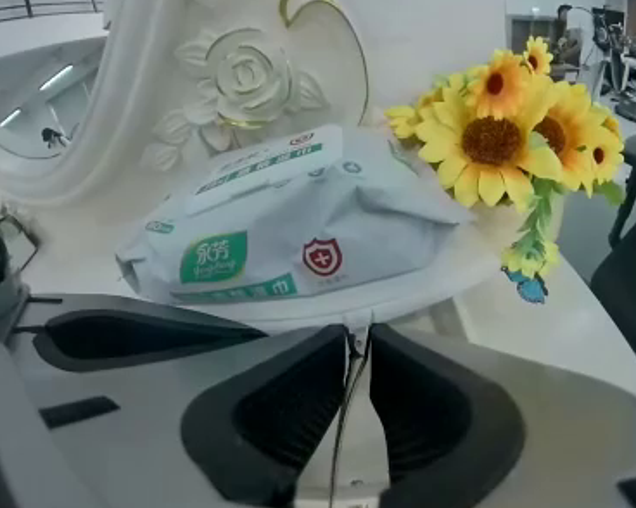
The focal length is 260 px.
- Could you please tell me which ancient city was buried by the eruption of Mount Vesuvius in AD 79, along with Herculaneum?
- Pompeii
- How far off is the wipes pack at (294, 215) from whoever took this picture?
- Along the camera's viewing axis, the wipes pack at (294, 215) is 11.2 cm out.
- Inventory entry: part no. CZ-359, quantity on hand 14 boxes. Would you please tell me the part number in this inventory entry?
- The part number is CZ-359.
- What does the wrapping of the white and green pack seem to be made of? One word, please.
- Plastic
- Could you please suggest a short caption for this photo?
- Wipes pack beside artificial sunflowers
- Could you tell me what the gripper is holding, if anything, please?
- Nothing, it seems
